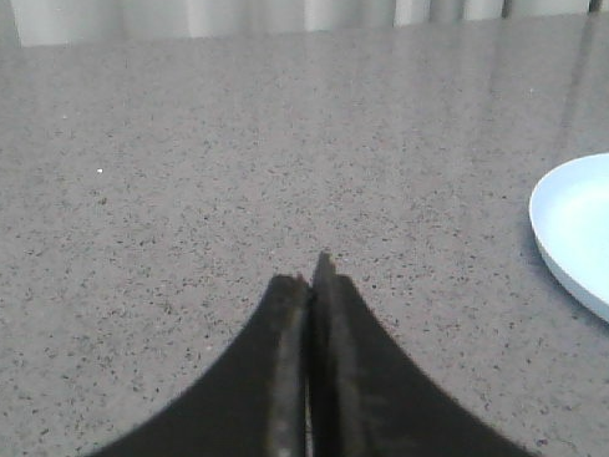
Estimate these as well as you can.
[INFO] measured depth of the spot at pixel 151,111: 0.53m.
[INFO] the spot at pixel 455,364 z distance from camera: 0.30m.
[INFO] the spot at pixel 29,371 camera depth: 0.30m.
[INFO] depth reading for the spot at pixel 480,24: 0.70m.
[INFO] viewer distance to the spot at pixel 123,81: 0.58m.
